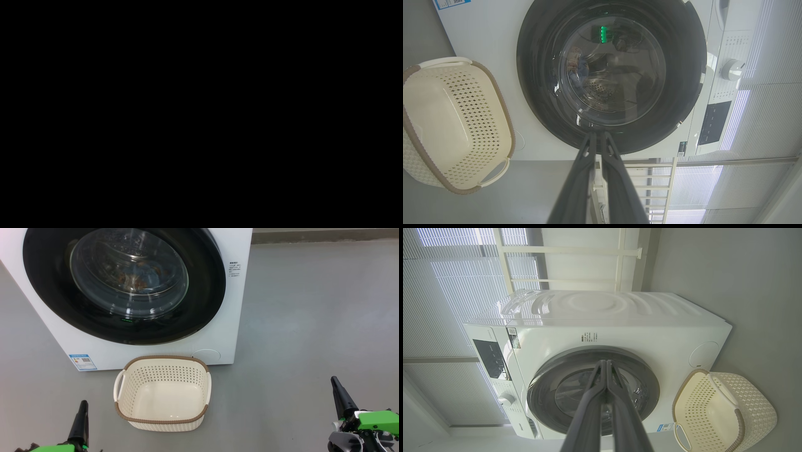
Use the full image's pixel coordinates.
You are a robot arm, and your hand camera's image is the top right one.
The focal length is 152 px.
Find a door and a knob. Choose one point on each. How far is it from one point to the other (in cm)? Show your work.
Door: at (537, 93), depth ≈ 42.3 cm
Knob: at (732, 70), depth ≈ 38.6 cm
Gap across the image ≈ 53.0 cm
Depth gap = 42.3 − 38.6 = 3.7 cm
Straight-line distance = √(gap across the image² + depth gap²) = √(53.0² + 3.7²) = 53.1 cm
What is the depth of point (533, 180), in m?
0.84
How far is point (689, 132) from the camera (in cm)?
49.0
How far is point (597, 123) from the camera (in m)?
0.49
